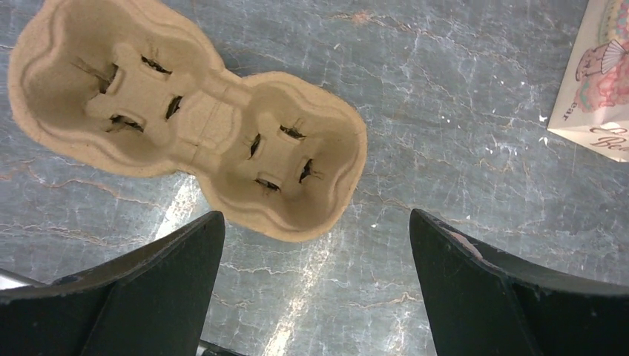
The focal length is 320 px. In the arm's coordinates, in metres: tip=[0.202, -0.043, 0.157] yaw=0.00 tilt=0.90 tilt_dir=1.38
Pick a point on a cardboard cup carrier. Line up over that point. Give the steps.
Cardboard cup carrier: pixel (185, 126)
Going straight down, the gripper lands at: (288, 203)
Error right in the image ≈ -0.067 m
Error up in the image ≈ 0.052 m
Image right, in the arm's axes = (cos(yaw), sin(yaw)) = (cos(0.00), sin(0.00)) = (1.000, 0.000)
Image up, in the arm's axes = (-sin(yaw), cos(yaw)) = (0.000, 1.000)
Move = error right × image right + error up × image up = -0.067 × (1.000, 0.000) + 0.052 × (0.000, 1.000) = (-0.067, 0.052) m
Target = tip + move = (0.202, -0.043) + (-0.067, 0.052) = (0.135, 0.009) m
Distance to move = √((-0.067)² + 0.052²) = 0.085 m
Lined up before the move (within 0.02 m)? 0.085 ≥ 0.02, so no
